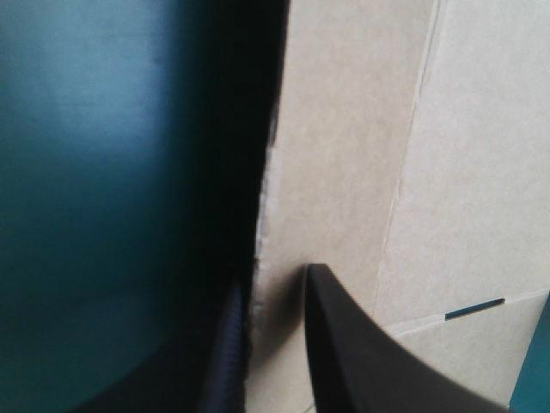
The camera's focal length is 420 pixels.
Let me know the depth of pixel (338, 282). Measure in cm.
Approximately 10.4 centimeters.

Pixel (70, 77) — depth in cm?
Approximately 10.4 centimeters.

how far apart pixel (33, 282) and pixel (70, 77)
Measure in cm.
Approximately 5.4 centimeters.

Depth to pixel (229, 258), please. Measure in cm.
Approximately 14.3 centimeters.

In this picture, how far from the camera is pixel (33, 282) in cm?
Approximately 11.3 centimeters.

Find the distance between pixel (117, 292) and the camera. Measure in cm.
Approximately 12.6 centimeters.

